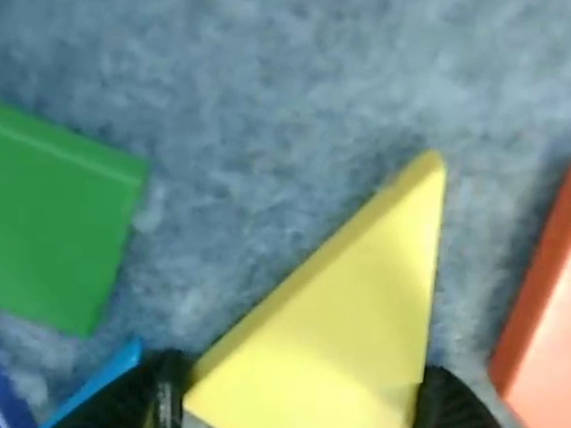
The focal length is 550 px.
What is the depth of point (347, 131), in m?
0.09
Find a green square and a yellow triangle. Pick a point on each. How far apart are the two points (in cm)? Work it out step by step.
Green square: pixel (21, 209), depth: about 9.3 cm
Yellow triangle: pixel (311, 380), depth: about 10.9 cm
Difference across the image: about 6.0 cm
Depth difference = 10.9 - 9.3 = 1.6 cm
Straight-line distance = sqrt(difference across the image^2 + depth difference^2) = sqrt(6.0^2 + 1.6^2) = 6.2 cm
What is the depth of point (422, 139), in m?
0.09
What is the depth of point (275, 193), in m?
0.10
